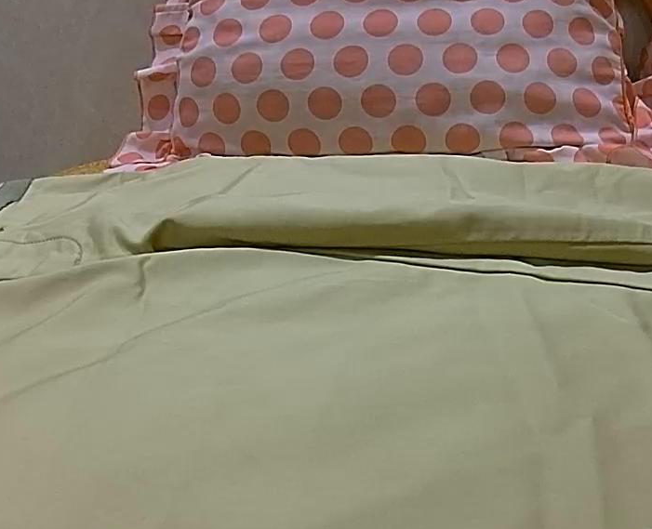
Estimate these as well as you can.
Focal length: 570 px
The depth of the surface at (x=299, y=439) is 15.0 centimeters.
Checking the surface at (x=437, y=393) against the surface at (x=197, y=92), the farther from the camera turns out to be the surface at (x=197, y=92).
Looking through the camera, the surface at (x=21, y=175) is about 69.0 centimeters away.
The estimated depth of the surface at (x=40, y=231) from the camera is 32.2 centimeters.
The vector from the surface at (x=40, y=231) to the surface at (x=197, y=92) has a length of 22.5 centimeters.
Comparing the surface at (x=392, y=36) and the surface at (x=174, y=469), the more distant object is the surface at (x=392, y=36).
